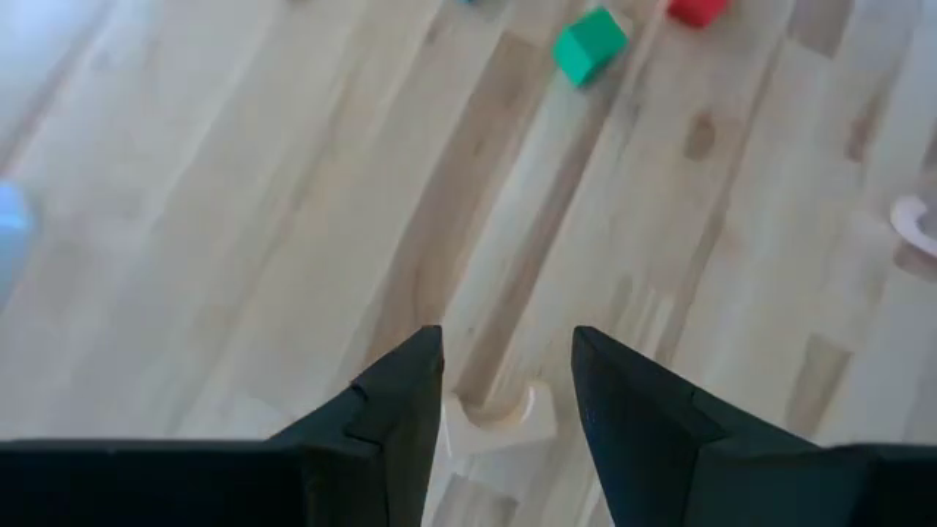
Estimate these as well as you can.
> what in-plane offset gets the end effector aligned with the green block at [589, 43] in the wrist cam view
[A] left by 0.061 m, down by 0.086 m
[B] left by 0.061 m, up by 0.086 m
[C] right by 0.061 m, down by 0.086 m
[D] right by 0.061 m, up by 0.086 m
[D] right by 0.061 m, up by 0.086 m
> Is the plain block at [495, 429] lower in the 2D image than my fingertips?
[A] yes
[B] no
[A] yes
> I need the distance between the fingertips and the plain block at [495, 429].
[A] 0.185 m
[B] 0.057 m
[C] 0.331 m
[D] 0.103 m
[A] 0.185 m
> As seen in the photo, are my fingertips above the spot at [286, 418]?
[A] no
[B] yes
[B] yes
